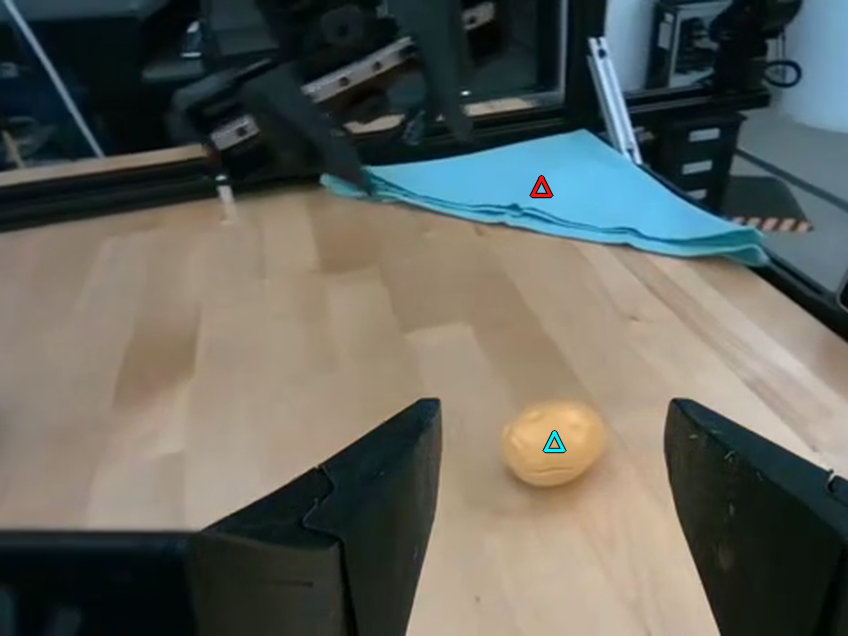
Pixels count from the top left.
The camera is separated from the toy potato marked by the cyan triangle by 0.29 m.
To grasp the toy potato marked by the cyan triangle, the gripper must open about 0.06 m.
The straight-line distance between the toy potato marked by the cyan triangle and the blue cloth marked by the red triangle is 0.34 m.
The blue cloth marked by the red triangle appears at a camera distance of 0.57 m.
